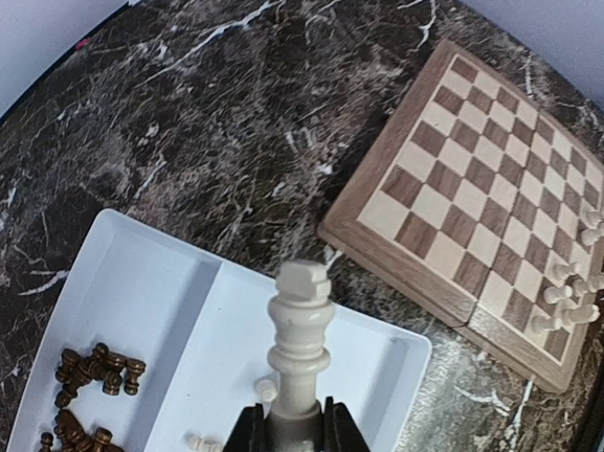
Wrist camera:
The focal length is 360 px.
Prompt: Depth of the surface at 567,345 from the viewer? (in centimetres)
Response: ~26.5 cm

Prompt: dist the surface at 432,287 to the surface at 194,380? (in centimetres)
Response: ~19.6 cm

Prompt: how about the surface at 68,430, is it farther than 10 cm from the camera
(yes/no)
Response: yes

